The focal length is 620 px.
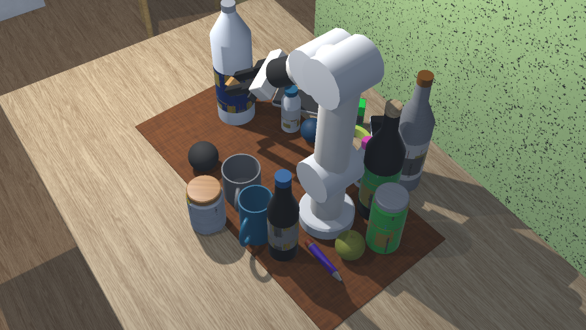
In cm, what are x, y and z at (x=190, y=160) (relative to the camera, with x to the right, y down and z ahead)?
(-22.0, -1.1, 133.6)

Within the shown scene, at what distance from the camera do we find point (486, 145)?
1.584 m

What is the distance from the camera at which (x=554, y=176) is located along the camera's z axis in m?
1.432

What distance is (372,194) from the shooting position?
1.225 metres

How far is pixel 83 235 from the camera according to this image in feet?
4.145

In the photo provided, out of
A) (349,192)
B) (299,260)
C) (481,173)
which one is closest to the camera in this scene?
(299,260)

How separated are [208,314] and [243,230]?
0.168m

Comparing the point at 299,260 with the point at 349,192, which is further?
the point at 349,192

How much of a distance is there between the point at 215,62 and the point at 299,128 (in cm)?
25.5

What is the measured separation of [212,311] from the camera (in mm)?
1158

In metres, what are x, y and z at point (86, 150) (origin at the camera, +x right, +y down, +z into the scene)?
(-0.469, -0.032, 1.411)

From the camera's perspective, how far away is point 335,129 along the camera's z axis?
3.411 ft

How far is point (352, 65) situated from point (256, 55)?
729mm

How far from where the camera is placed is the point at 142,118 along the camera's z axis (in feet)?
4.852

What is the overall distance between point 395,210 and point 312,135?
0.338m

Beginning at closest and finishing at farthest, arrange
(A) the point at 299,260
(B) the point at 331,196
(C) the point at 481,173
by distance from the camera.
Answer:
1. (B) the point at 331,196
2. (A) the point at 299,260
3. (C) the point at 481,173

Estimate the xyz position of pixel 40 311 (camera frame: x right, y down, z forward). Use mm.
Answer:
(-862, 501, 2119)

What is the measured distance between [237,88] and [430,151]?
470mm

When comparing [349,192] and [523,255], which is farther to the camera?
[349,192]

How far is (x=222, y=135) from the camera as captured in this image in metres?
1.443

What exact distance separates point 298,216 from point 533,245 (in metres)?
0.497

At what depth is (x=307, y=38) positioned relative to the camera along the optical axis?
168.1cm
